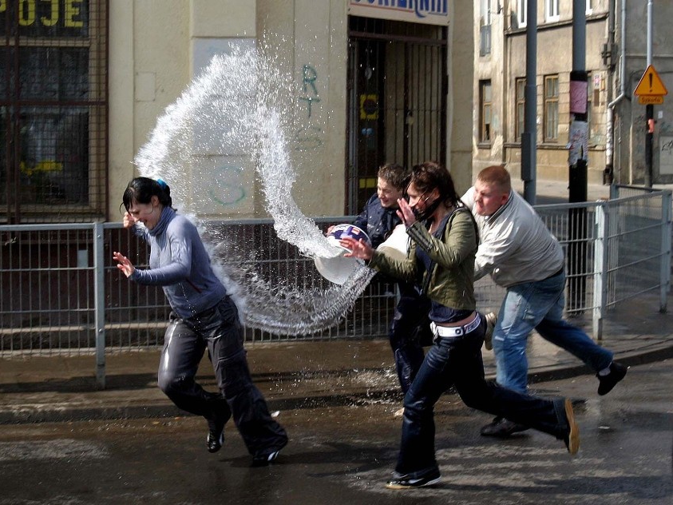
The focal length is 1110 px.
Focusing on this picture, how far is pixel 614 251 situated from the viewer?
961cm

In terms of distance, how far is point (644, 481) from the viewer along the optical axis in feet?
18.7

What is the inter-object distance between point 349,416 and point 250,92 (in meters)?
3.85

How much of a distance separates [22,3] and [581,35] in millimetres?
5191

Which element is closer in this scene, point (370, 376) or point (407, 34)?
point (370, 376)

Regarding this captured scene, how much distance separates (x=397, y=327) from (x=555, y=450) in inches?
45.7

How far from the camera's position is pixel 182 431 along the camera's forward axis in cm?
700

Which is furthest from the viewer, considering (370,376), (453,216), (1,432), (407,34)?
(407,34)

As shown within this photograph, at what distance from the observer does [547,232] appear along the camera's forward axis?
21.6 feet

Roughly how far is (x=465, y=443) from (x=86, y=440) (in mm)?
2307

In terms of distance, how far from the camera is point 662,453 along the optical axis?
6.25m

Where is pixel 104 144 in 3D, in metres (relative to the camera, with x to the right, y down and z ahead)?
(-2.08, -0.97, 9.92)

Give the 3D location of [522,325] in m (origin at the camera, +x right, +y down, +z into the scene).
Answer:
(1.13, 0.44, 6.71)

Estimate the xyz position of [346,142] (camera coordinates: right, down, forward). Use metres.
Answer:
(0.09, -1.06, 10.69)

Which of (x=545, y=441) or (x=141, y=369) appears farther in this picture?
(x=141, y=369)

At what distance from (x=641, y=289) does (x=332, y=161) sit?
3182 mm

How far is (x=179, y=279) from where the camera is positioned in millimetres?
5774

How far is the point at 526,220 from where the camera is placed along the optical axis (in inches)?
253

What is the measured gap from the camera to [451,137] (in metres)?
11.8

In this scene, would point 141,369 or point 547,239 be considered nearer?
point 547,239

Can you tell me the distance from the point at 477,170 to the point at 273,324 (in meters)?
30.8

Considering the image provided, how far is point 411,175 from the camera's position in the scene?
5.98 m

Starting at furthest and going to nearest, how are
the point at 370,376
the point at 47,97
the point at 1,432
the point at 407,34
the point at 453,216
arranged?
the point at 407,34, the point at 47,97, the point at 370,376, the point at 1,432, the point at 453,216
